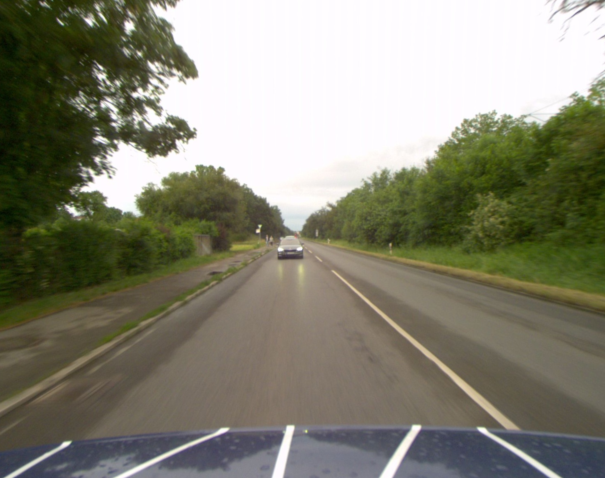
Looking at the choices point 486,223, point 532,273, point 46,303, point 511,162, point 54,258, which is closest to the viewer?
point 46,303

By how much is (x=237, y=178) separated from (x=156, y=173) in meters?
26.3

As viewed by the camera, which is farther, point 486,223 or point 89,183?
point 486,223

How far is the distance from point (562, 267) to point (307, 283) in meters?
8.80

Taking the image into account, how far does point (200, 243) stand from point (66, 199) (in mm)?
15711

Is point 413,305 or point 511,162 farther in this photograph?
point 511,162

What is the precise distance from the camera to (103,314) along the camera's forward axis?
795 cm

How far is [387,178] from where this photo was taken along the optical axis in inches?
1922

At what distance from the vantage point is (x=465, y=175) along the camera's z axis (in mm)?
24507

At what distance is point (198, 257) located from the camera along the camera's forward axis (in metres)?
24.1

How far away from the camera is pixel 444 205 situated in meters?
28.5

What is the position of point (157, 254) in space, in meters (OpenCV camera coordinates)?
(-6.51, 0.70, 16.36)

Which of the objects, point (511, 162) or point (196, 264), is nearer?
point (196, 264)

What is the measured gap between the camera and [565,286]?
37.2ft

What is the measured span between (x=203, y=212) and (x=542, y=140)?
992 inches

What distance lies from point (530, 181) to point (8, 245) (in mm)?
21942

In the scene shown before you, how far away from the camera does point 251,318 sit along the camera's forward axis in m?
7.73

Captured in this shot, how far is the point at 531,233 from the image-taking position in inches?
760

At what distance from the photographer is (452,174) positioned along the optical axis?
24629 millimetres

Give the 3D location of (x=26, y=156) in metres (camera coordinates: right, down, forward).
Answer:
(-6.44, -1.91, 8.46)

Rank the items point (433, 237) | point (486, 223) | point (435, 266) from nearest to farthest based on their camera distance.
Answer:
point (435, 266)
point (486, 223)
point (433, 237)

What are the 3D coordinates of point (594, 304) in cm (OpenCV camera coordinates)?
(608, 136, 801)

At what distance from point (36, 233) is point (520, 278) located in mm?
14941
